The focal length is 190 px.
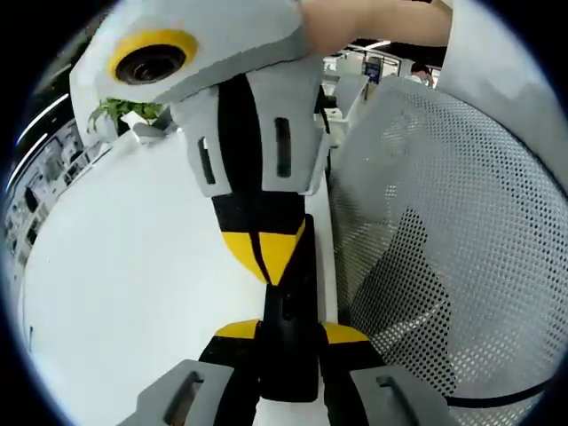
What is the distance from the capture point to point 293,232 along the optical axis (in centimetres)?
9.4

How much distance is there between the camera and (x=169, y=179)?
0.251 meters

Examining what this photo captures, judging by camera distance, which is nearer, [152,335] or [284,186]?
[284,186]

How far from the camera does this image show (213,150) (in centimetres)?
8.2

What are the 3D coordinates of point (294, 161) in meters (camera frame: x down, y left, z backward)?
(-0.029, 0.000, -0.076)

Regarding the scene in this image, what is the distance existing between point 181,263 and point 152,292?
0.044 metres

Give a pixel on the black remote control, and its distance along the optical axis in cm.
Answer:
(288, 355), 9.4 cm

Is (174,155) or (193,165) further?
(174,155)

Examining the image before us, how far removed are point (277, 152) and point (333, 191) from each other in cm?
16.5

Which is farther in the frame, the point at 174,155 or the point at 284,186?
the point at 174,155

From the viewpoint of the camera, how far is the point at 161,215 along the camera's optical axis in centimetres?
19.9

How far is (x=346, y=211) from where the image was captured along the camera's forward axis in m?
0.203

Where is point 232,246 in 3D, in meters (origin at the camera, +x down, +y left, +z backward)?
(0.010, 0.037, -0.109)

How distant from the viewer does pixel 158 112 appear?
38.6 centimetres

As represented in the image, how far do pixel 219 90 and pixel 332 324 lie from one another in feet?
0.451

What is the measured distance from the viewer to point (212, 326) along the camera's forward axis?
12.2 centimetres

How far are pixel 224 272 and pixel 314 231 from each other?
8.8 cm

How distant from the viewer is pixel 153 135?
35.6 centimetres

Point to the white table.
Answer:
[133, 284]
